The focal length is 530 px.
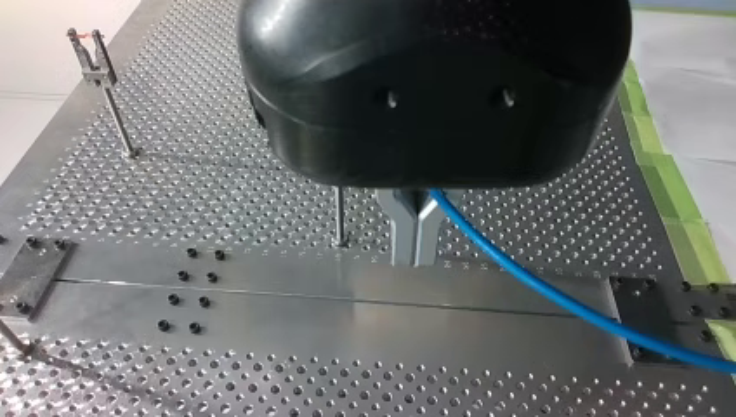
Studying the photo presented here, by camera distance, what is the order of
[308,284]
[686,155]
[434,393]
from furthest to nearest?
[686,155] → [308,284] → [434,393]

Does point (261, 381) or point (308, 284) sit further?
point (308, 284)

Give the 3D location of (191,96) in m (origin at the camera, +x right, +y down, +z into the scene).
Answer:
(-0.261, -0.178, 0.765)

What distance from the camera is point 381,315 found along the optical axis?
0.529 m

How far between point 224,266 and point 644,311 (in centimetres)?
43.6

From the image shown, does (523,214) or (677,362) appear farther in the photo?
(523,214)

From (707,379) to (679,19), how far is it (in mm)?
737

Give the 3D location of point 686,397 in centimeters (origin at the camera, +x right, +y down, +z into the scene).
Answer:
(28.4, 16.0, 47.9)

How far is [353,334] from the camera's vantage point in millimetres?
514

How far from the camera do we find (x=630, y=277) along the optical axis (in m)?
0.567

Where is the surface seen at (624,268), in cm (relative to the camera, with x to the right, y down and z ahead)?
(27.3, 5.2, 57.5)

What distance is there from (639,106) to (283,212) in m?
0.543

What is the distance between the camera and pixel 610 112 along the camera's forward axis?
2.512ft

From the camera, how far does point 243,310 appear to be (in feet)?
1.738

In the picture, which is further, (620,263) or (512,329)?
(620,263)

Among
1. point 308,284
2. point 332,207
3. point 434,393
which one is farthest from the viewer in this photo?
point 332,207

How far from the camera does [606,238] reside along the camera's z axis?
60.3cm

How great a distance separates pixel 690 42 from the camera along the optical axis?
0.907 metres

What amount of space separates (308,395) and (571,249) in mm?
329

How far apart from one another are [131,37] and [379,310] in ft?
2.134

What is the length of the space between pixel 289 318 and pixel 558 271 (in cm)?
29.0

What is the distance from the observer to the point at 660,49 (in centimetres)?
88.9

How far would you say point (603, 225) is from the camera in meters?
0.617
